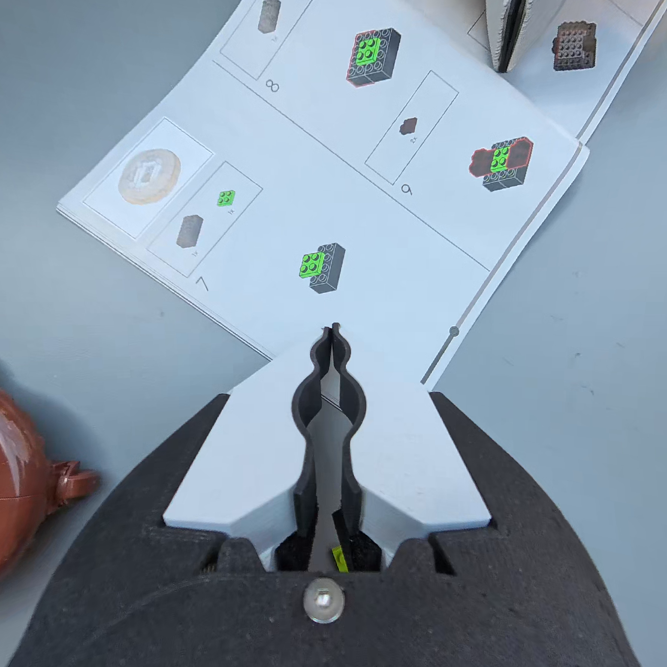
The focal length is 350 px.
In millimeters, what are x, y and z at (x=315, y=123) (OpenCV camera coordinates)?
(-9, -99, 174)

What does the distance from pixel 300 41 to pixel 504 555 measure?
21.9 centimetres

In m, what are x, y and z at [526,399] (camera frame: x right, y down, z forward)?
(0.094, 0.033, 0.166)

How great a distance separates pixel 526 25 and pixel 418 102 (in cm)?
5.4

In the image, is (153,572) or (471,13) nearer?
(153,572)

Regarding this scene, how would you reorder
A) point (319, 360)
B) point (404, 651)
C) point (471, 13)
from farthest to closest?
point (471, 13)
point (319, 360)
point (404, 651)

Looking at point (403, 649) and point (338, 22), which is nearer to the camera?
point (403, 649)

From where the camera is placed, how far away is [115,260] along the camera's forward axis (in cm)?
14.8

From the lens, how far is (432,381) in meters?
0.160

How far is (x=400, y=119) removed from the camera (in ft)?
0.590

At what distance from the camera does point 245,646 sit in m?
0.042

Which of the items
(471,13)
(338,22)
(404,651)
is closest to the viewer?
(404,651)

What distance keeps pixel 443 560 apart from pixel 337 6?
23.5 cm

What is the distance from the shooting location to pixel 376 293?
6.46 inches

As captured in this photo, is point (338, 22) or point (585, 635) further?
point (338, 22)

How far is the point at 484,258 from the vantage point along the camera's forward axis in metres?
0.176

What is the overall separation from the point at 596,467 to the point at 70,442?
23.5cm

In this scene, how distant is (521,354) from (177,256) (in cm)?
16.7

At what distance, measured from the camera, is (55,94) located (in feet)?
0.517

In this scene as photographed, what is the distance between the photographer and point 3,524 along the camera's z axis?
10.0 centimetres

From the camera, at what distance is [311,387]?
102 mm

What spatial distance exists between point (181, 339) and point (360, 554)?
0.383ft

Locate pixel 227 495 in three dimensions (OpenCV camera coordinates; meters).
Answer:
(-0.021, 0.033, 0.067)
